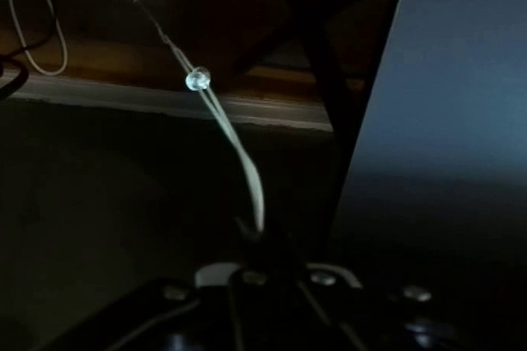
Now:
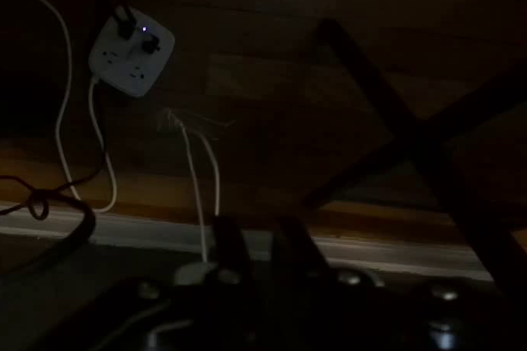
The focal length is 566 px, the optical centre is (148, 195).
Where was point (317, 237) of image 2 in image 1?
[243, 98]
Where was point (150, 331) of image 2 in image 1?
on the gripper
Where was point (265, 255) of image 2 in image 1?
[193, 114]
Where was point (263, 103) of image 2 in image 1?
out of view
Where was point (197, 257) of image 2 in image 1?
[135, 114]
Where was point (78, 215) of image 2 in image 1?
[32, 77]
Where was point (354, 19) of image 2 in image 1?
out of view
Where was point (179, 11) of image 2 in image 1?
out of view
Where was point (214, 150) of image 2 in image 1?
[154, 18]
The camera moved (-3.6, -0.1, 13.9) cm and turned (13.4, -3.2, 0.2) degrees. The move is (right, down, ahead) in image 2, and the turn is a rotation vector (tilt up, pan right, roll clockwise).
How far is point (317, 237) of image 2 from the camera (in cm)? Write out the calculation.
In image 1: (243, 98)
Lens distortion: small
With the camera's turn undone = (243, 98) rotated by (-13.4, 3.2, -0.2) degrees = (274, 231)
Disparity in x = 274 - 317 = -43 px
Pixels from centre = 274 - 148 = 126 px
Depth = (focal length * move right - pixels from centre * move ahead) / disparity = (566 * (-3.6) - 126 * 13.9) / (-43) = (-2037.6 - 1751.4) / (-43) = -3789 / (-43) = 88.1 cm
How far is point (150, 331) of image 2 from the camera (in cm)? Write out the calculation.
In image 1: it moves with the camera, so can't triangulate
Depth by eye: about 11.3 cm
